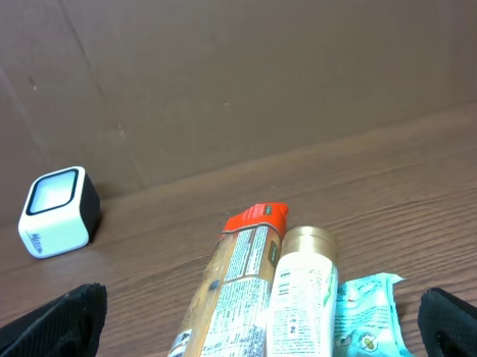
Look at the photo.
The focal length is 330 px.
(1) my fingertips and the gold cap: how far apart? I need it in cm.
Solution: 17.4
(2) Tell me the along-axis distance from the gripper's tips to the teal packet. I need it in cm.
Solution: 9.0
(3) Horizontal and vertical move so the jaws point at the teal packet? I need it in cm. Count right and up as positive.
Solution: 7.6, -13.0
